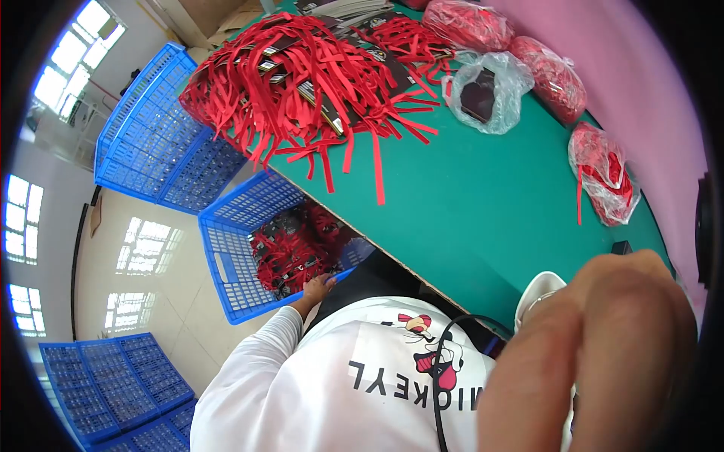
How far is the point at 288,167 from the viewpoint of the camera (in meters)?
0.388

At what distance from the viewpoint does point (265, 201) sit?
1089 mm

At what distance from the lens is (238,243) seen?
115.5cm

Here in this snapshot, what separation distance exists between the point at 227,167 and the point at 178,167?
40.7cm

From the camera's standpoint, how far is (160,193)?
1.087 meters

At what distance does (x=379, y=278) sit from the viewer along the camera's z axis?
1.746 ft

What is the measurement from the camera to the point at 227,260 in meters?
0.963

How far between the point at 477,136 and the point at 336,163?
0.921 feet

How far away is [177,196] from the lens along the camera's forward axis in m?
1.282

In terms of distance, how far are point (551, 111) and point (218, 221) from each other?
1.418 metres

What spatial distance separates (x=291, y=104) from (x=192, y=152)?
1.280 m

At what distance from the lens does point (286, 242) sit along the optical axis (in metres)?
1.144

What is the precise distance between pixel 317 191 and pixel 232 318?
76.5 cm

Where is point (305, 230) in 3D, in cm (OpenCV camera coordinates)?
(-31.2, 0.7, 106.6)

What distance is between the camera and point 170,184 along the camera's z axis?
3.573ft

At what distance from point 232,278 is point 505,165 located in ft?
3.668

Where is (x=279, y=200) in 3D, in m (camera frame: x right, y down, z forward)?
(-0.484, -0.149, 1.156)

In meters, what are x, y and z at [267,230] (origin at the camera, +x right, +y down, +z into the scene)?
(-0.584, 0.012, 1.209)
